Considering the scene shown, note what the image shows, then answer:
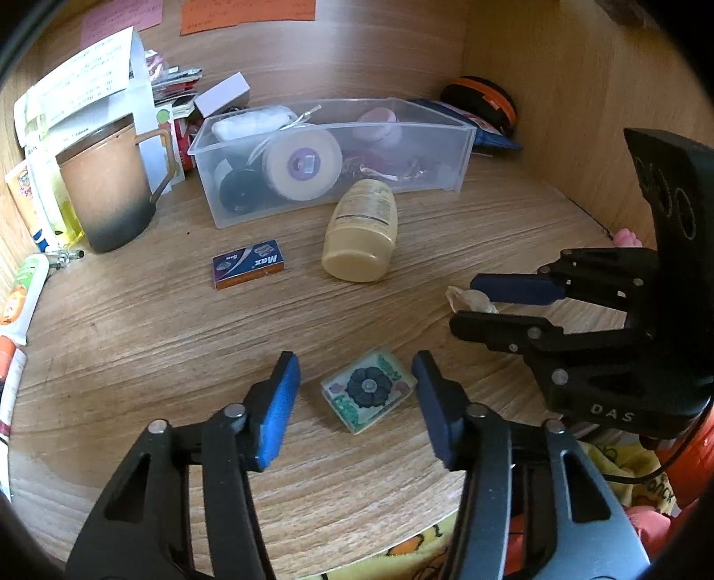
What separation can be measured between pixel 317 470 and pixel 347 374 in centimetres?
4.5

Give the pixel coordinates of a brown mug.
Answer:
(107, 188)

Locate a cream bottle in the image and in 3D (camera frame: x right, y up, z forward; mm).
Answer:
[362,230], at (4, 36, 168)

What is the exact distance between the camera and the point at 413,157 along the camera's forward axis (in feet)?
0.75

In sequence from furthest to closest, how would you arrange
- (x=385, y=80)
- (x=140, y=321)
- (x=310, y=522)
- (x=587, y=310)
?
1. (x=385, y=80)
2. (x=587, y=310)
3. (x=140, y=321)
4. (x=310, y=522)

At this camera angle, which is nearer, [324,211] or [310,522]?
[310,522]

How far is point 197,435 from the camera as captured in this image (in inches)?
2.50

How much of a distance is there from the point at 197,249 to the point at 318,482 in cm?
18.4

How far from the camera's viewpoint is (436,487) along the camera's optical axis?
9.0cm

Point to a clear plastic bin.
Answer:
[451, 147]

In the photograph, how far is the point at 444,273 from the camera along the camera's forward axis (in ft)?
0.60

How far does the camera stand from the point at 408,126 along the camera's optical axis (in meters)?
0.20

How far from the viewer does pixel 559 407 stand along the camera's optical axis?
0.07 meters

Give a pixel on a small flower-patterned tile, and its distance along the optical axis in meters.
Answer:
[368, 389], 0.109 meters

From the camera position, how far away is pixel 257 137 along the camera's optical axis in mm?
164

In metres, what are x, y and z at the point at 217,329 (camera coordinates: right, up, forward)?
(-0.078, -0.023, 0.140)

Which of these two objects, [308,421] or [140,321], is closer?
[308,421]

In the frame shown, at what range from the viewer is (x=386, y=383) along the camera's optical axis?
11.2 centimetres

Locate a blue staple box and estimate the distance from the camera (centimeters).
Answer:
[249, 264], 16.8 centimeters

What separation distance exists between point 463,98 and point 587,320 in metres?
0.42

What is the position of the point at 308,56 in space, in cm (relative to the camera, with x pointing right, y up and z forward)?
(-7.6, 37.2, 31.7)

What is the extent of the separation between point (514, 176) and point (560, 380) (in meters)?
0.39
